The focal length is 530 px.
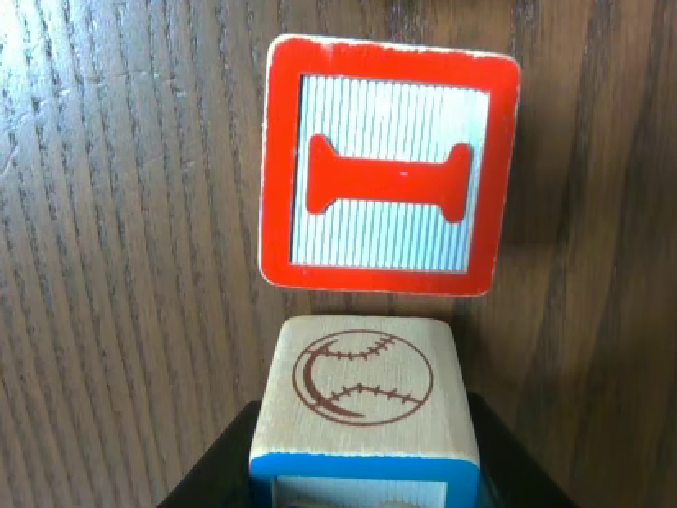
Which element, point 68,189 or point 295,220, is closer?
point 295,220

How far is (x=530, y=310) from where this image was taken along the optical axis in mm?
105

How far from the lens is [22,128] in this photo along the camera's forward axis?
3.55 inches

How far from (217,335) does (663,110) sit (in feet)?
0.307

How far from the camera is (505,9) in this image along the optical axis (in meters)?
0.090

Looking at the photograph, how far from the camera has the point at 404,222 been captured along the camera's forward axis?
0.067 metres

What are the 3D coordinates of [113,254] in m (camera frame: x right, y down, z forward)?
(-0.040, 0.000, 0.097)

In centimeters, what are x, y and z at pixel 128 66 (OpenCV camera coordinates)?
(-3.5, -3.1, 8.9)

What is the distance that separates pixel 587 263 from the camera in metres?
0.103

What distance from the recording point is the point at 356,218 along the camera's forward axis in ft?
0.219

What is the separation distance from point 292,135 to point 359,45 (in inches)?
0.51

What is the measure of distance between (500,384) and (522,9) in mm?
72

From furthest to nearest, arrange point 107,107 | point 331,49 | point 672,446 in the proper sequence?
point 672,446 → point 107,107 → point 331,49

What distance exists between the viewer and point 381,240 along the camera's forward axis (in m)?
0.068

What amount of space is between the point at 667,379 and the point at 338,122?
0.311 feet

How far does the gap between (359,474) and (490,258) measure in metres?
0.033

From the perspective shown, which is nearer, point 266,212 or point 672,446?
point 266,212

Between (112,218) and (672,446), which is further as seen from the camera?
(672,446)

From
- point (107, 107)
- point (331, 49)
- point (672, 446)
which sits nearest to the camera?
point (331, 49)

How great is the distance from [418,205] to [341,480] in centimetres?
3.8

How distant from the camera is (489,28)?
90 millimetres

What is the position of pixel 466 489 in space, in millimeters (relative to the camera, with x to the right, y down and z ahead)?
(17, 32, 71)

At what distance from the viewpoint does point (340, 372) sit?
8.2 centimetres
